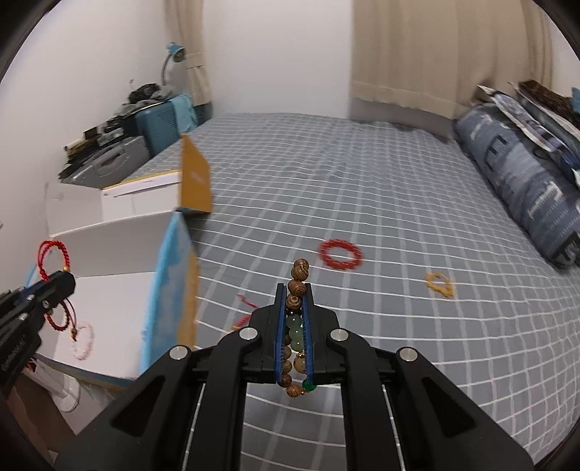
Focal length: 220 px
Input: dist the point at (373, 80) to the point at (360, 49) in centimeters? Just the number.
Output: 16.9
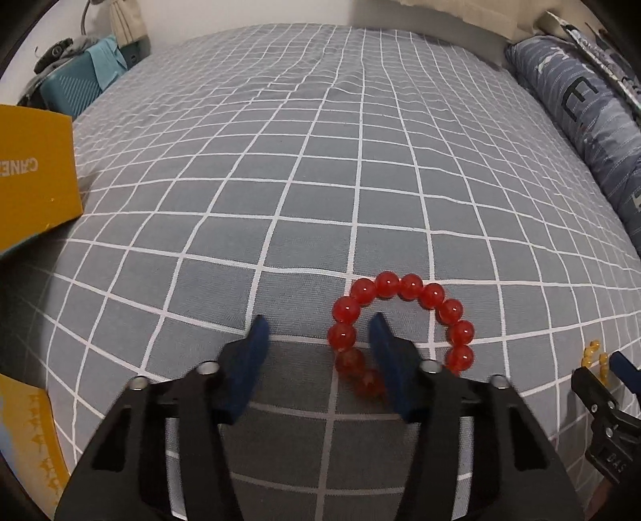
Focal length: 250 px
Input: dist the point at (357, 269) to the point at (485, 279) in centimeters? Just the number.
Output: 8.6
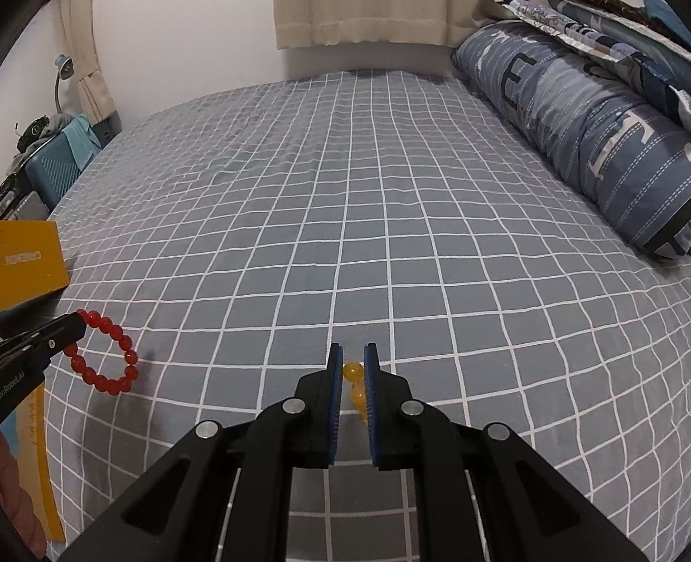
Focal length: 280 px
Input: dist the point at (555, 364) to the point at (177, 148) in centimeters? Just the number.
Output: 89.9
